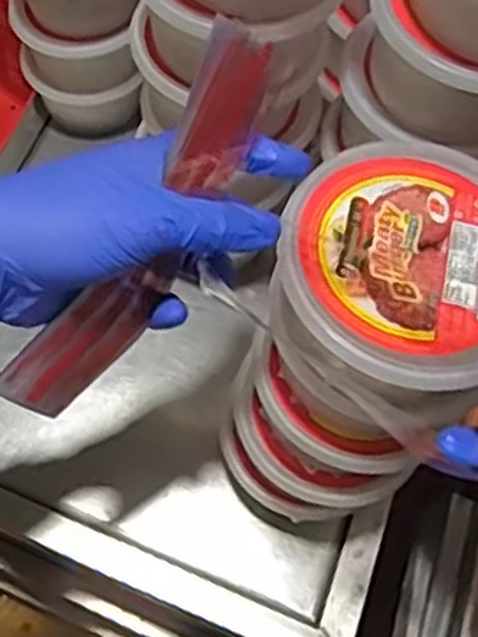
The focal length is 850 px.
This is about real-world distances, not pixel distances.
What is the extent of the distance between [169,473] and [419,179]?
0.341 m

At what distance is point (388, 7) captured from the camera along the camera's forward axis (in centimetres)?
45.1

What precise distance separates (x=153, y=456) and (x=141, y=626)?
0.335m

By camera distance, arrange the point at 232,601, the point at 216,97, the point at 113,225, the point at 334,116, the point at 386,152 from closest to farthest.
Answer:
the point at 113,225
the point at 216,97
the point at 386,152
the point at 334,116
the point at 232,601

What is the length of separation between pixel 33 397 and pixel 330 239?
0.148 metres

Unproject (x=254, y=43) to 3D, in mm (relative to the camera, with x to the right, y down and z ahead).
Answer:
(7, -120, 369)

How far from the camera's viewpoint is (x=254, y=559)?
2.103ft

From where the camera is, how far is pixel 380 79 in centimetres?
49.7

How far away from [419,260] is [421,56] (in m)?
0.125

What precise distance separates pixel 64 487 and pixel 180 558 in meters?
0.100

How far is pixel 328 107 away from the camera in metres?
0.564

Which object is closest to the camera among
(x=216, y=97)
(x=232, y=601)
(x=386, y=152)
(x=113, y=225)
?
(x=113, y=225)

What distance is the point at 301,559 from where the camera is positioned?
63.8cm

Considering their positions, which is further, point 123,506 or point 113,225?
point 123,506

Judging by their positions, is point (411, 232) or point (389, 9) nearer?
point (411, 232)

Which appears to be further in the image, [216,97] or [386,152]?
[386,152]

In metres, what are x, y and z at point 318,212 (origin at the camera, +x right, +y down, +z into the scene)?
(0.036, -0.048, 0.391)

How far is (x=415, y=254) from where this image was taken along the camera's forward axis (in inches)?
15.33

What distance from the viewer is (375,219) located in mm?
393

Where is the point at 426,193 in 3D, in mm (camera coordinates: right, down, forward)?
(85, -58, 402)

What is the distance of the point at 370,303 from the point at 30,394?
0.152 m

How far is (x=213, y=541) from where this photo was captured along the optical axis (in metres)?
0.647

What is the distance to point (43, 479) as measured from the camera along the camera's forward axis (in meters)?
0.640
